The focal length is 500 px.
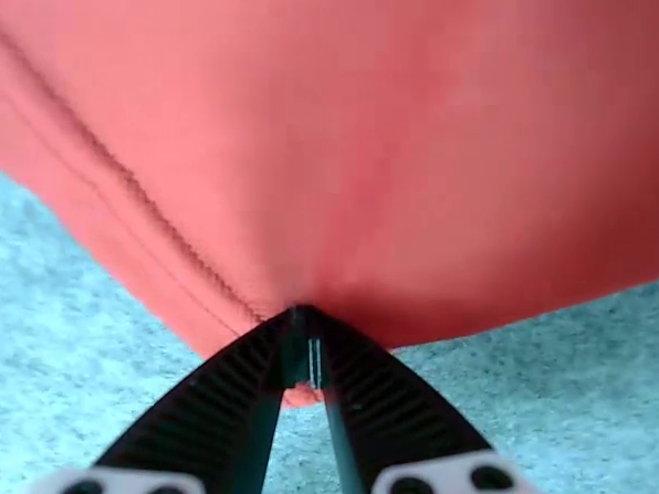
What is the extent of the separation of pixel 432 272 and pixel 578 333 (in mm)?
47

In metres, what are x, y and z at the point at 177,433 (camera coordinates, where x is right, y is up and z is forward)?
(-0.026, -0.032, 0.087)

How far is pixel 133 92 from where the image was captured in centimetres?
10.4

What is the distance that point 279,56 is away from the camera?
4.02 inches

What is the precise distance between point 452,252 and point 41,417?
137 millimetres

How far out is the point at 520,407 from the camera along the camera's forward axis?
0.16 metres

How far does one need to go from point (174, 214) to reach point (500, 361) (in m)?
0.10

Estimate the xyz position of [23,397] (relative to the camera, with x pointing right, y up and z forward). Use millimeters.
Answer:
(-93, -46, 154)

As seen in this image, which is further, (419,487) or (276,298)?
(276,298)

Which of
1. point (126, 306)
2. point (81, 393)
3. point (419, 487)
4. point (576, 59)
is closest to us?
point (419, 487)

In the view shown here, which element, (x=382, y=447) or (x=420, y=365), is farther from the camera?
(x=420, y=365)

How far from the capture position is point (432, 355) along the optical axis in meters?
0.15

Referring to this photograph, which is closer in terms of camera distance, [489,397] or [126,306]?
[126,306]

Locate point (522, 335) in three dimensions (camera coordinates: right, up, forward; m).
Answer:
(0.054, -0.025, 0.142)

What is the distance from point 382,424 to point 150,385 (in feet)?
0.28

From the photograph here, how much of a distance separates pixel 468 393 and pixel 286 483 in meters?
0.08

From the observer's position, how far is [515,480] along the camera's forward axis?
0.250ft

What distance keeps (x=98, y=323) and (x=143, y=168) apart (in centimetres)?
4.8

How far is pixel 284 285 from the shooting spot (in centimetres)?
13.1

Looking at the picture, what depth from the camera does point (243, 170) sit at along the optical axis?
11.4cm

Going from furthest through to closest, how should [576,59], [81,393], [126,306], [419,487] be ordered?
[81,393]
[126,306]
[576,59]
[419,487]

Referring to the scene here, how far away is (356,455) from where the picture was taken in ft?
0.27

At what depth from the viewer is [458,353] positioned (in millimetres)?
146
